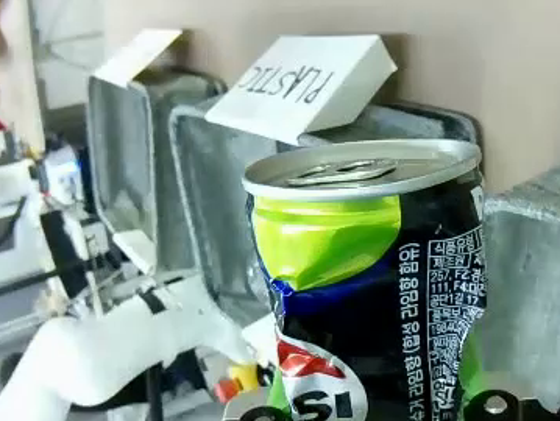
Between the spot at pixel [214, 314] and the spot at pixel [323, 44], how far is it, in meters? About 0.589 meters
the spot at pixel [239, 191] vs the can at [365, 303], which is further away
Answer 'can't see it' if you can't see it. The spot at pixel [239, 191]
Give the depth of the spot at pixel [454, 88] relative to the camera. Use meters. About 0.371 meters
